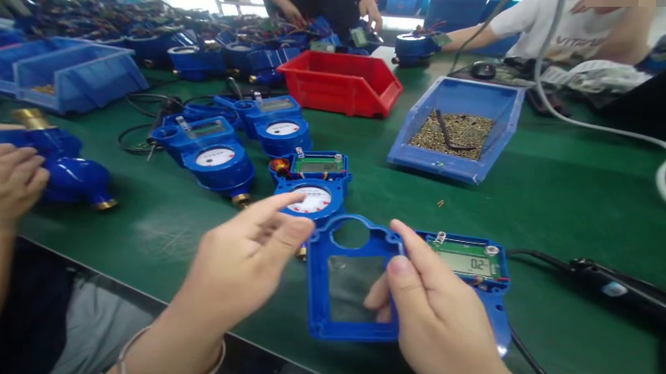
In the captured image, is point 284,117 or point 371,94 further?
point 371,94

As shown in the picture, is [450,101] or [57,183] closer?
[57,183]

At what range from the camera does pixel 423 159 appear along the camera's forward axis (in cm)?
44.7

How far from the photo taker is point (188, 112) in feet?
1.84

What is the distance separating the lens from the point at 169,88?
0.91 m

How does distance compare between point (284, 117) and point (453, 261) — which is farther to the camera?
point (284, 117)

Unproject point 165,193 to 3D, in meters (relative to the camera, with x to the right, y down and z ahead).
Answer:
(-0.288, 0.016, 0.459)

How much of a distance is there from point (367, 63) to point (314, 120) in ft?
0.72

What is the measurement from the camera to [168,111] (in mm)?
611

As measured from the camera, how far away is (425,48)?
2.768 ft

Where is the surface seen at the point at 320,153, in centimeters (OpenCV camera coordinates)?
(-1.7, -6.0, 36.0)

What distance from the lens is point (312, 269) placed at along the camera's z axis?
191mm

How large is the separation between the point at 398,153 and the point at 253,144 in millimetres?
267

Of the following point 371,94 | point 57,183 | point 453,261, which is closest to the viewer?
point 453,261

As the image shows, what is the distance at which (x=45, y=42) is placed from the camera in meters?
0.79

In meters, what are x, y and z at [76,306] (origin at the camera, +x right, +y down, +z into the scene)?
(-0.442, 0.274, 0.460)

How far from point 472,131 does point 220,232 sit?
0.54 metres

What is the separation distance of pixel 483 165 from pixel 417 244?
0.31 metres

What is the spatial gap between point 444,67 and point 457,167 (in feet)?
2.50

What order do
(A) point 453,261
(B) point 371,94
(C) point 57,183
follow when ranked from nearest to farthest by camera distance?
(A) point 453,261 < (C) point 57,183 < (B) point 371,94

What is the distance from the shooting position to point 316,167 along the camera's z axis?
355 millimetres

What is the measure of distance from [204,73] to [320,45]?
36.5cm

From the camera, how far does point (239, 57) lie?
0.76 meters
